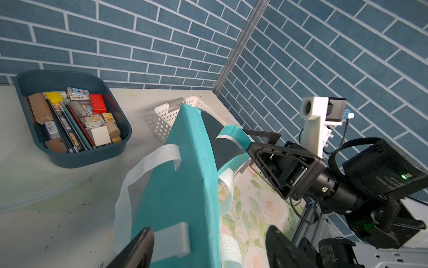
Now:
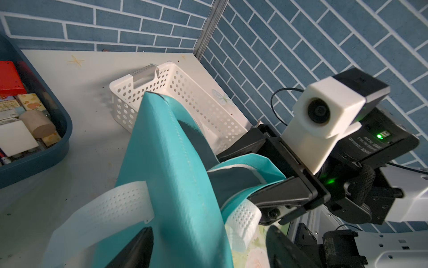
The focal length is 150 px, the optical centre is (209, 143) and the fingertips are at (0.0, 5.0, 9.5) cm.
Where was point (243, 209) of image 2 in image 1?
[228, 170]
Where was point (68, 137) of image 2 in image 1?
[128, 138]
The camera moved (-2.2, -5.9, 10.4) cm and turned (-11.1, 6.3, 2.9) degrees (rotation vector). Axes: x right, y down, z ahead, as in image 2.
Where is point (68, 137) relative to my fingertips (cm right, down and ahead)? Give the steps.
Same point in image 1: (128, 138)
Lens distortion: small
Without the rotation = (128, 138) rotated by (11.1, -6.3, -2.9) degrees = (102, 112)
Parallax in x = 102 − 68 = 34 px
Pixels from centre = 102 − 209 = -107 px
Depth = (focal length × move right − pixels from centre × move ahead) ÷ parallax = (150 × (-2.2) − (-107) × 10.4) ÷ 34 = (-330 − (-1112.8)) ÷ 34 = 782.8 ÷ 34 = 23.0 cm
Right of the camera = (x − centre x) × depth ÷ focal length = (68 − 209) × 23.0 ÷ 150 = -21.6 cm
Down from the camera = (y − centre y) × depth ÷ focal length = (137 − 143) × 23.0 ÷ 150 = -0.9 cm
From the fingertips = (right, down, depth) − fingertips = (-21.6, -0.9, 23.0) − (0.0, 5.0, 9.5) = (-21.6, -5.9, 13.5) cm
Would closing now pinch that exact spot? no
